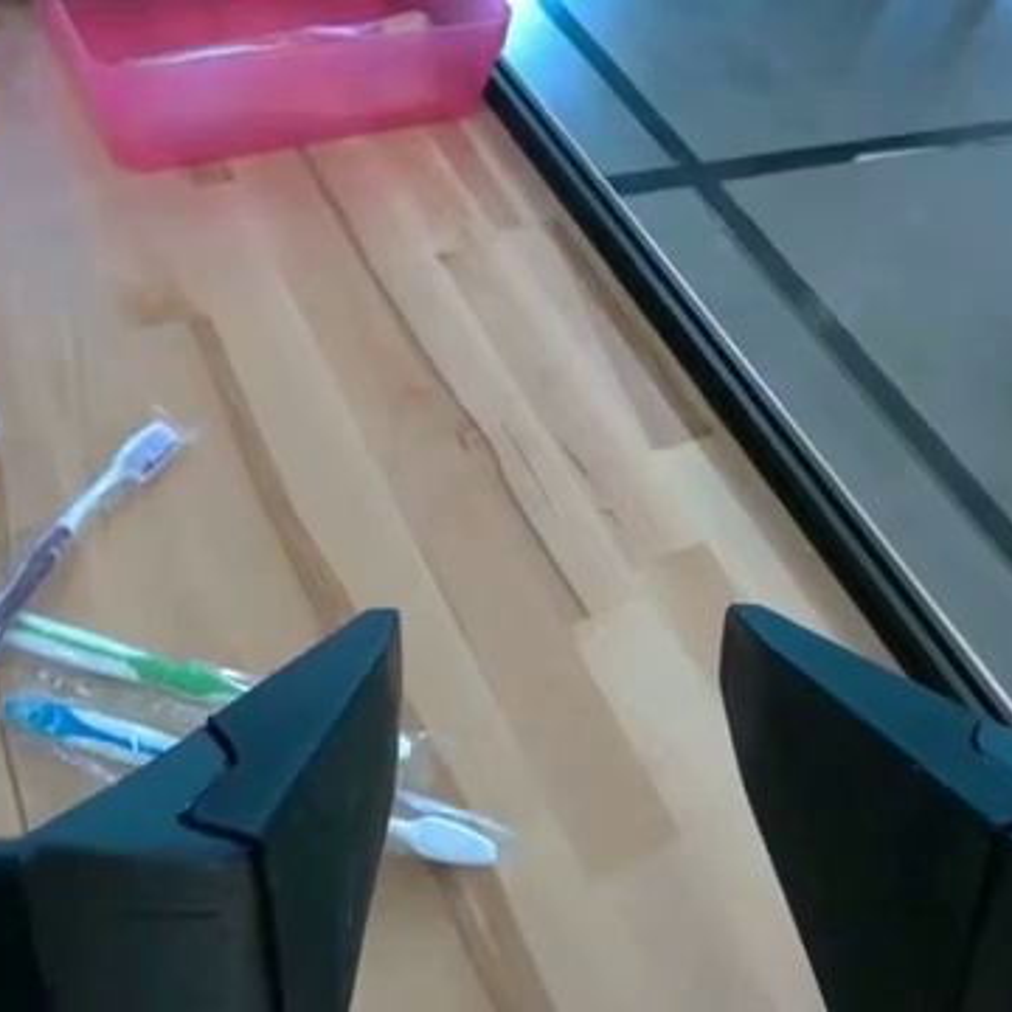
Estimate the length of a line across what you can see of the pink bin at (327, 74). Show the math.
Physical span ≈ 23.7 cm
Edges: (80, 85), (482, 85)
Span in pixels = 482 - 80 = 402 px
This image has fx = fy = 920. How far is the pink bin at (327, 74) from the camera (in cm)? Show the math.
Distance from the camera = focal length * physical span / span in pixels = 920 * 23.7 / 402 = 54.2 cm
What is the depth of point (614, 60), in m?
2.314
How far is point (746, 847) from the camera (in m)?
0.358
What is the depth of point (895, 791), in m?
0.070
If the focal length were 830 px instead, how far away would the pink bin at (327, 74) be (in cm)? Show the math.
Distance from the camera = focal length * physical span / span in pixels = 830 * 23.7 / 402 = 48.9 cm
